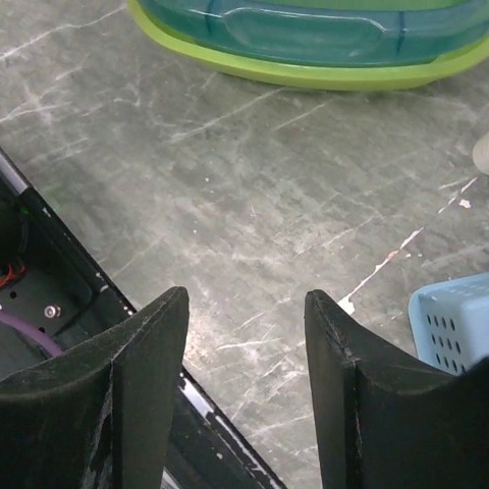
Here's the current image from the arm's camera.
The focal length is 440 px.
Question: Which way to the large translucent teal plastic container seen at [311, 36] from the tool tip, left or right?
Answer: right

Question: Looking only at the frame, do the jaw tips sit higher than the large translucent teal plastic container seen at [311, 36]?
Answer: no

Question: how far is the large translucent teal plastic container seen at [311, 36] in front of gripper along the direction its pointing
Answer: 0.165m

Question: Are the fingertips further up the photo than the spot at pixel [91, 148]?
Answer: no

